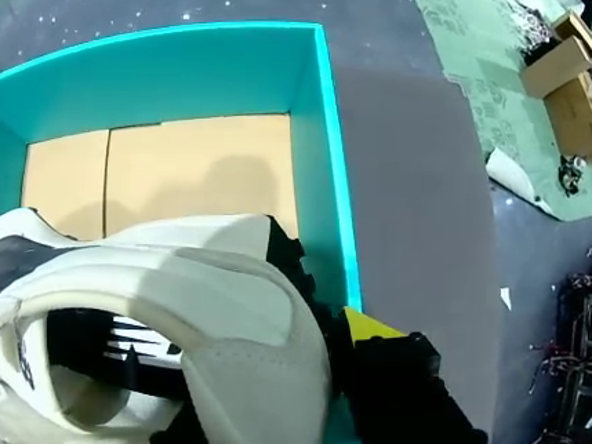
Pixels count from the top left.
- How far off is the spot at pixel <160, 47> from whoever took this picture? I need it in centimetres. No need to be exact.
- 17 centimetres
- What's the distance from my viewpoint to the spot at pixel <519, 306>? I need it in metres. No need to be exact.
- 1.19 metres
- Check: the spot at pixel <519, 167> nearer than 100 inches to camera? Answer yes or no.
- yes
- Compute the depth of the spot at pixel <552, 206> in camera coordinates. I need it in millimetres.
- 1315 millimetres
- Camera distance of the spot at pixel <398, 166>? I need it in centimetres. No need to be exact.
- 33 centimetres
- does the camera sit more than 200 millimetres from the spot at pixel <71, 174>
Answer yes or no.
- yes
